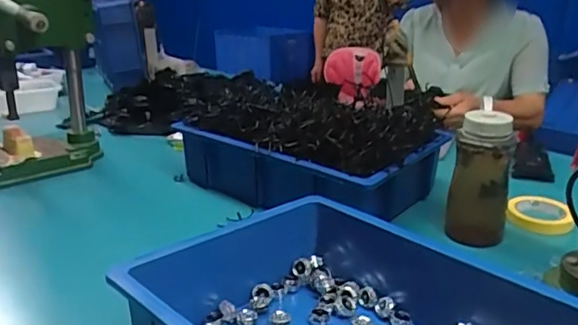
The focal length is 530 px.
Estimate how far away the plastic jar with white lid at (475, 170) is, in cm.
86.3
